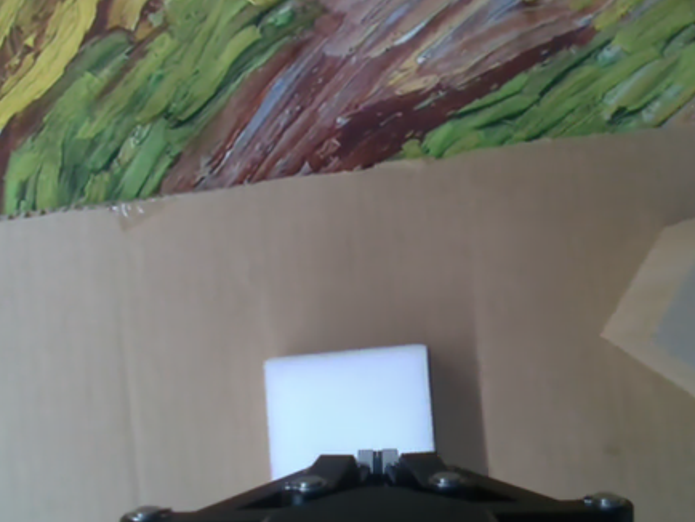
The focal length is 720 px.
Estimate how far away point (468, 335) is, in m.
0.335
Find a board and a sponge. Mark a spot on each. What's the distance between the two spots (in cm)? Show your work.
Board: pixel (68, 365), depth ≈ 33.5 cm
Sponge: pixel (351, 405), depth ≈ 29.8 cm
Offset in the image plane ≈ 13.3 cm
Depth offset = 33.5 - 29.8 = 3.7 cm
Total distance = sqrt(offset in the image plane^2 + depth offset^2) = sqrt(13.3^2 + 3.7^2) = 13.8 cm
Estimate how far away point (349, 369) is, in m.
0.302
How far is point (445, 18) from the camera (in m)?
0.352
